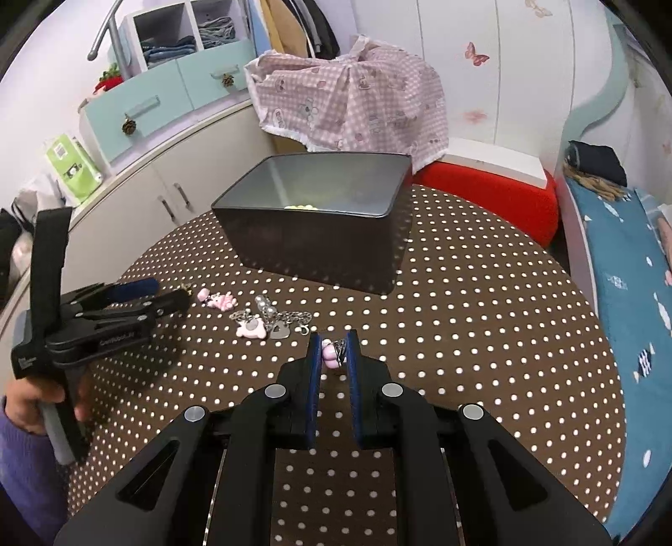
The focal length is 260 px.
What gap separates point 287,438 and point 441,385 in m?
0.105

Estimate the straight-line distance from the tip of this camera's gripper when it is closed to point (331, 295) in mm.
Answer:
70

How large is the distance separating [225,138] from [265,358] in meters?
0.915

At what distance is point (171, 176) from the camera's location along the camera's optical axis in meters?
0.687

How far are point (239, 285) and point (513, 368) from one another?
0.222 meters

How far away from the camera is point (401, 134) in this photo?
84.4 centimetres

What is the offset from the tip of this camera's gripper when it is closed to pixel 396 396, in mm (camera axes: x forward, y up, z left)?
(-57, 1, -19)

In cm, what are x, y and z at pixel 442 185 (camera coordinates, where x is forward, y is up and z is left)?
(108.9, 44.6, -52.8)

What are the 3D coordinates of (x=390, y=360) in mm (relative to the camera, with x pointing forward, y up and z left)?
(152, -50, -37)

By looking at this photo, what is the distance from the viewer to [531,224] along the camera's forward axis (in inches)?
36.30

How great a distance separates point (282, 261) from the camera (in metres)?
0.204

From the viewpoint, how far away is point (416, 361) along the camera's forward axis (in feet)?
0.486

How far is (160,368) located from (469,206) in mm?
330

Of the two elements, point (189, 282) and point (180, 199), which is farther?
point (180, 199)

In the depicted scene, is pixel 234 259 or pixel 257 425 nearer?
pixel 257 425

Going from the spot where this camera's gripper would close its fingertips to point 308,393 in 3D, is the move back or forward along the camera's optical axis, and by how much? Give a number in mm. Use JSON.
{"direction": "back", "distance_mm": 49}

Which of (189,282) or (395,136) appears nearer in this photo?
(189,282)

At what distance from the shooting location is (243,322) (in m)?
0.187

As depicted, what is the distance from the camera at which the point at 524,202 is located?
0.879 metres

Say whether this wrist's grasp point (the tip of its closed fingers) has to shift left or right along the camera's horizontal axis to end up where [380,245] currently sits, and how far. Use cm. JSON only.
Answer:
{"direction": "right", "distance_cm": 2.9}

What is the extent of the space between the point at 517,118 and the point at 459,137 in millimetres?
369

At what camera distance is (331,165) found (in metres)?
0.194

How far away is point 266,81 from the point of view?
0.744 metres

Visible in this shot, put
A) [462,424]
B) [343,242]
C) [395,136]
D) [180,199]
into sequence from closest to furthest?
[462,424] < [343,242] < [180,199] < [395,136]

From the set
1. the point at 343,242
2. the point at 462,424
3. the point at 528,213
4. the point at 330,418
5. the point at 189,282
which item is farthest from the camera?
the point at 528,213

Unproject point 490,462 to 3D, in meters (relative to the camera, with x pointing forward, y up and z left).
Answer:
(0.043, -0.045, -0.040)

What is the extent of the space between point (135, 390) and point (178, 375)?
5.3 centimetres
